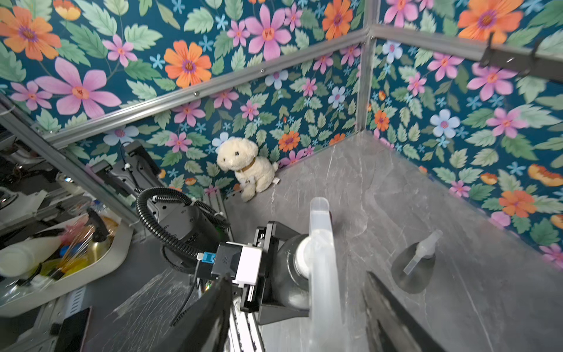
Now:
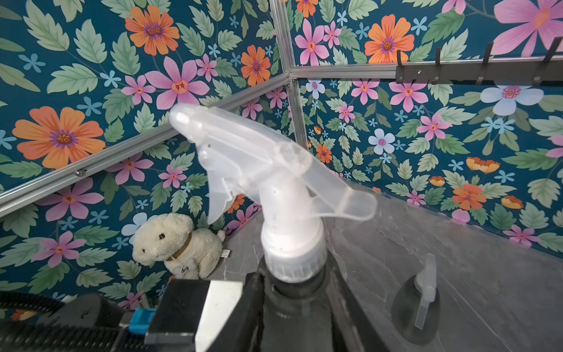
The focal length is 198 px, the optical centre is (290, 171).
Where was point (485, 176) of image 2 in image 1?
[544, 188]
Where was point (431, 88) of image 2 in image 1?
[519, 80]
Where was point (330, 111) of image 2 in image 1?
[400, 80]
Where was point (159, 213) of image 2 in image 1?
[236, 136]
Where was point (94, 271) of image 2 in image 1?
[194, 163]
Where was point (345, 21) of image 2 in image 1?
out of view
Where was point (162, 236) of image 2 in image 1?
[237, 153]
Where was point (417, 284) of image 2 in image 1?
[417, 246]
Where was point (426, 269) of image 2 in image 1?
[428, 238]
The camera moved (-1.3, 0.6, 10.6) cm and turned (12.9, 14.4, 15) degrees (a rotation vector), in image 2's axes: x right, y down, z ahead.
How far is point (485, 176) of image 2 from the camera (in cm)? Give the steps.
In image 1: (544, 188)
Lens distortion: small
With the camera's turn undone = (544, 188) rotated by (-12.9, -14.4, -15) degrees = (446, 177)
Disparity in x = 446 − 485 = -39 px
Pixels from centre = 446 − 290 = 156 px
Depth = (focal length × move right − pixels from centre × move ahead) / disparity = (198 × (-1.3) − 156 × 10.6) / (-39) = (-257.4 − 1653.6) / (-39) = -1911 / (-39) = 49.0 cm
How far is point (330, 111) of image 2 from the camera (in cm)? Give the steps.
In image 1: (400, 80)
Lens distortion: small, but non-square pixels can throw off triangulation
Depth by eye ≈ 71.5 cm
